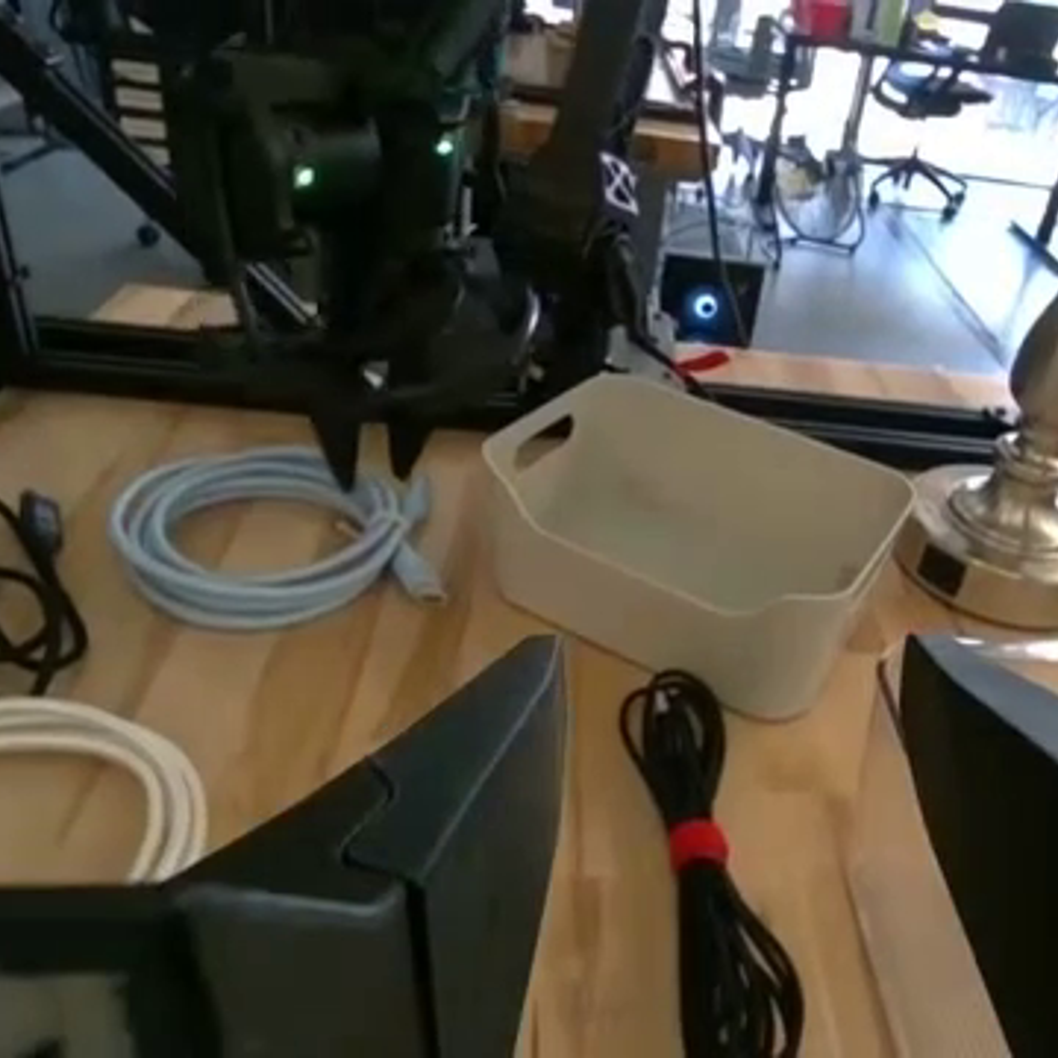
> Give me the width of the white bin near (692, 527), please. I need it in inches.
8 inches
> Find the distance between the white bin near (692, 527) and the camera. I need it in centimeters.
56 centimeters
